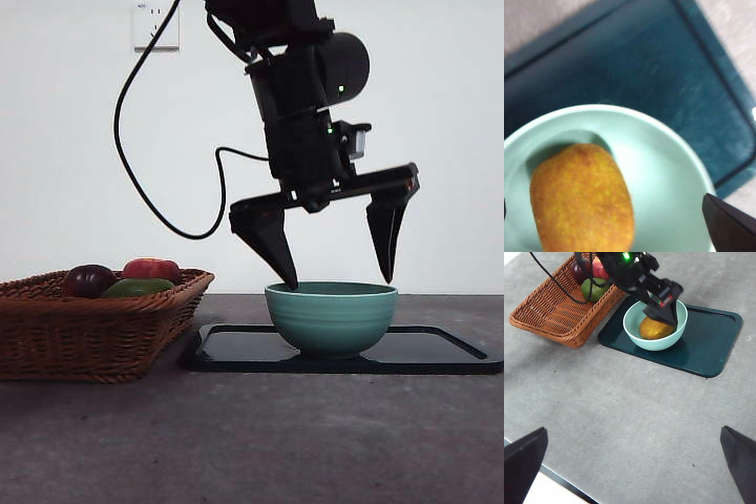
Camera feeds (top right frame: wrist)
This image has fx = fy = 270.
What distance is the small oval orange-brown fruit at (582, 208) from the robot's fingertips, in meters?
0.018 meters.
